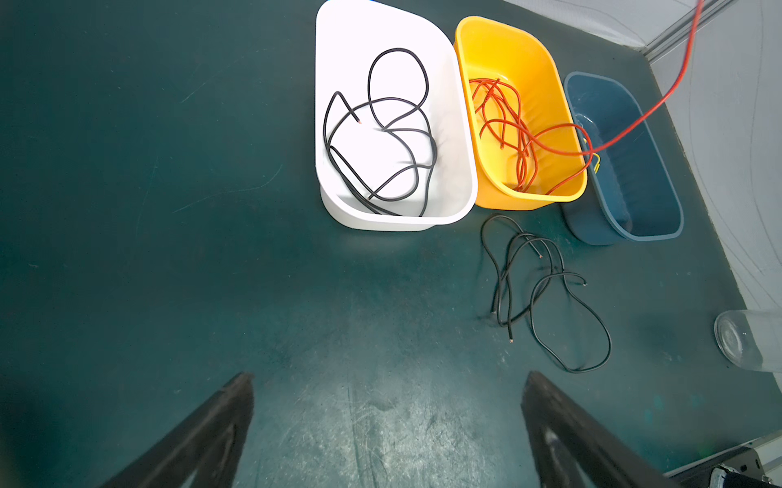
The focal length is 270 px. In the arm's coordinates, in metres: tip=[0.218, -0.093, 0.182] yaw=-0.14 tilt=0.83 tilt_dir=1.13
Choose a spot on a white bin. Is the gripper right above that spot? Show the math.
White bin: at (359, 27)
Spot straight below the gripper: (324, 355)
Gap right in the image ≈ 0.013 m
Gap up in the image ≈ 0.337 m
Image right, in the arm's axes = (cos(yaw), sin(yaw)) = (cos(-0.14), sin(-0.14)) = (0.990, -0.140)
Image up, in the arm's axes = (-sin(yaw), cos(yaw)) = (0.140, 0.990)
Move = gap right × image right + gap up × image up = 0.013 × (0.990, -0.140) + 0.337 × (0.140, 0.990) = (0.060, 0.332) m
New position = tip + move = (0.218, -0.093) + (0.060, 0.332) = (0.278, 0.239) m
Distance to move = √(0.060² + 0.332²) = 0.337 m
Lined up (within 0.02 m)? 0.337 ≥ 0.02, so no
